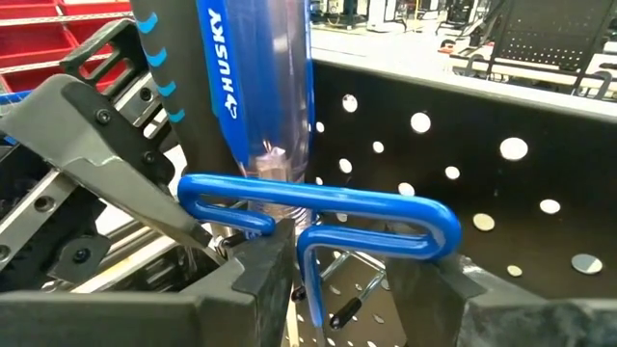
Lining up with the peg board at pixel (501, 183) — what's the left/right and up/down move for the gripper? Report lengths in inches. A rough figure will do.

To aim the arm at the peg board at pixel (501, 183), jog it 2 inches right and 1 inch up.

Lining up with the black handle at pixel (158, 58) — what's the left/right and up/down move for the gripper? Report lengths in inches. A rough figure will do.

To aim the arm at the black handle at pixel (158, 58), jog it 3 inches left and 2 inches up.

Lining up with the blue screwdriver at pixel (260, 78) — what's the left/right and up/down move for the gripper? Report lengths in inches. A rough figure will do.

To aim the arm at the blue screwdriver at pixel (260, 78), jog it 1 inch left and 2 inches up.

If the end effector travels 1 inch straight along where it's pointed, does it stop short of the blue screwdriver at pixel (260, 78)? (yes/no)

No

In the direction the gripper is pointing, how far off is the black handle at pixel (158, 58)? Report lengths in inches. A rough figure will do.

The remaining forward travel before the fingers are even with the black handle at pixel (158, 58) is 1 inch.

